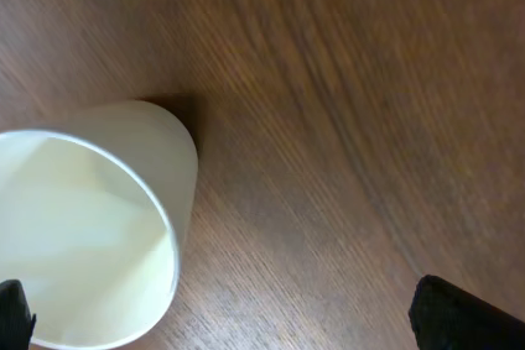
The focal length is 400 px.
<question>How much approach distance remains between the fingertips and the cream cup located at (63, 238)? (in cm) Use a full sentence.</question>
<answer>Only counting the approach direction, the cream cup located at (63, 238) is forward of the fingertip plane by 5.7 cm.</answer>
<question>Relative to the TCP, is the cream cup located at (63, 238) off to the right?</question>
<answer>Nope</answer>
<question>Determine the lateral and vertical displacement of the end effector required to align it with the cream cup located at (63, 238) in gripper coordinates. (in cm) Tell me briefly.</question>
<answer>It's 6.3 cm to the left and 2.6 cm down.</answer>
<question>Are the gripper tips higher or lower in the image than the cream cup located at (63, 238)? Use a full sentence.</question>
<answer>In the image, the gripper tips appear lower than the cream cup located at (63, 238).</answer>
